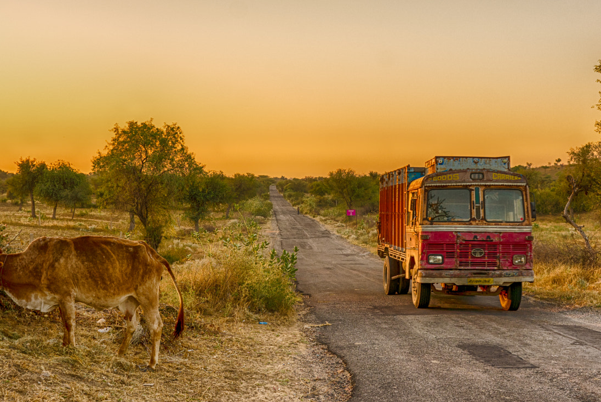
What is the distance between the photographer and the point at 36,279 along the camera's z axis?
584 centimetres

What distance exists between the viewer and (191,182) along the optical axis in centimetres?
4024

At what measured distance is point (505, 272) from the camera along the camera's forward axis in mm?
12810

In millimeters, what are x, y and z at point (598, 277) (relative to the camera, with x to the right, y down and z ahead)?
(8958, 2273, 16906)

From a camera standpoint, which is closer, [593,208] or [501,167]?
[501,167]

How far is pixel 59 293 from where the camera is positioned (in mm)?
5892

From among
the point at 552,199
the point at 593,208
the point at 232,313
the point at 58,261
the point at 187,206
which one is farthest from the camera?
the point at 552,199

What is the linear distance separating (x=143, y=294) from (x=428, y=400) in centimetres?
350

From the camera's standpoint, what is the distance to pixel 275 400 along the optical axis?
676 cm

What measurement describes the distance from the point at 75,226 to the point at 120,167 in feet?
22.2

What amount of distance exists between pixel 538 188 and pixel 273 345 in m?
76.8

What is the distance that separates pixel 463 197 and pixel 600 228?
43.4 metres

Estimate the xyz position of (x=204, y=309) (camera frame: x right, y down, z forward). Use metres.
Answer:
(-1.85, 2.07, 10.91)

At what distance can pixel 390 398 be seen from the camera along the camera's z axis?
679cm

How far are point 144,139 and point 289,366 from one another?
30.8 metres

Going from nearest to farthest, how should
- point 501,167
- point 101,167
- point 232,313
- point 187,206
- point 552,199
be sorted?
point 232,313 < point 501,167 < point 101,167 < point 187,206 < point 552,199

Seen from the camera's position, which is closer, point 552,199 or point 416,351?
point 416,351

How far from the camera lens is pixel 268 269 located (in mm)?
13187

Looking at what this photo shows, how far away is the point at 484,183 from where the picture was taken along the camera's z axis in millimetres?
13287

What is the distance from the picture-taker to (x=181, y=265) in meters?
13.8

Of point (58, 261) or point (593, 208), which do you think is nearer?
point (58, 261)

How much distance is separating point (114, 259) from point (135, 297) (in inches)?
20.2

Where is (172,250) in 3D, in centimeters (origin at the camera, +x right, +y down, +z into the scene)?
(-425, 164, 1887)
